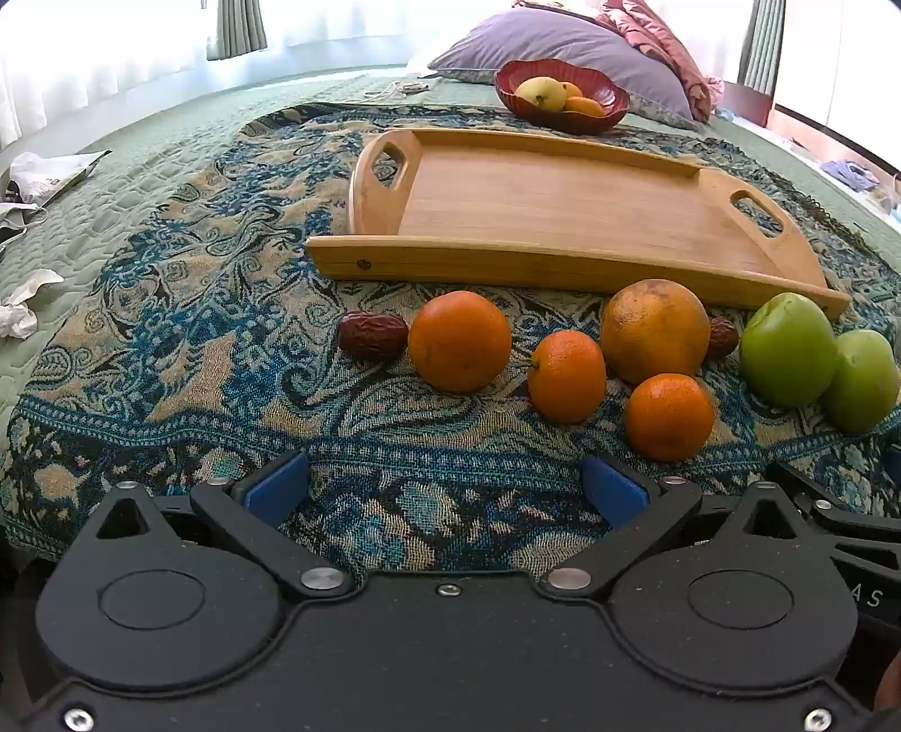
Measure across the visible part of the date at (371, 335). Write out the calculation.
Real size: about 2.0 cm
Endpoints: (370, 360), (373, 311)
Apparent size = sqrt((373 - 370)^2 + (360 - 311)^2) = 49 px
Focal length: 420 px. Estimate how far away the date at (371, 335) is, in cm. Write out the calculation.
Distance = focal length * real size / apparent size = 420 * 2.0 / 49 = 17.1 cm
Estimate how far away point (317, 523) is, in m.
0.12
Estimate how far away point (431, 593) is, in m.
0.06
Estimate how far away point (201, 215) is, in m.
0.30
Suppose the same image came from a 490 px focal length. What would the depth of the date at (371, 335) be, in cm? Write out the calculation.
Distance = focal length * real size / apparent size = 490 * 2.0 / 49 = 20.0 cm
